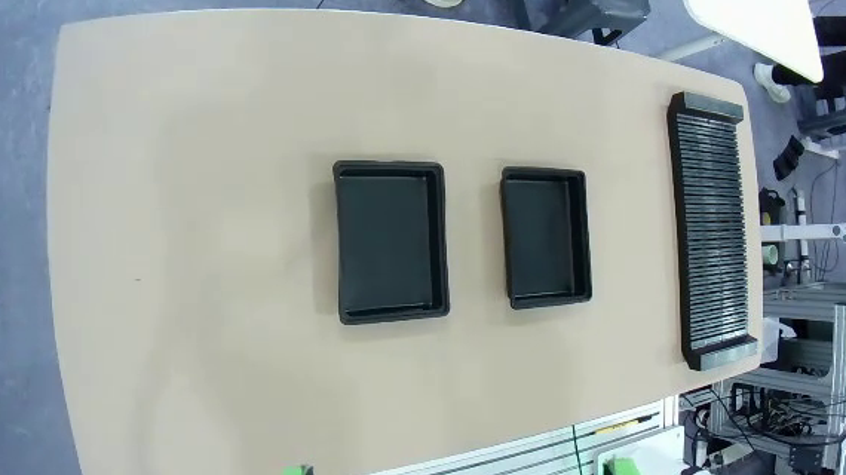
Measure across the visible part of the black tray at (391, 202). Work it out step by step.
True span: about 13.0 cm
Edge pixels: (339, 243), (445, 240)
Apparent span = sqrt((445 - 339)^2 + (243 - 240)^2) = 106 px
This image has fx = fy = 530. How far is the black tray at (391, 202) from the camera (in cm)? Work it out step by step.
Distance from the camera = focal length * true span / apparent span = 530 * 13.0 / 106 = 65.0 cm
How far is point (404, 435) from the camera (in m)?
0.680
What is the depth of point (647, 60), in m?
0.820
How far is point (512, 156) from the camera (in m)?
0.719
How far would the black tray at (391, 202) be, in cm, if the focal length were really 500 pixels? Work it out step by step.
Distance from the camera = focal length * true span / apparent span = 500 * 13.0 / 106 = 61.3 cm
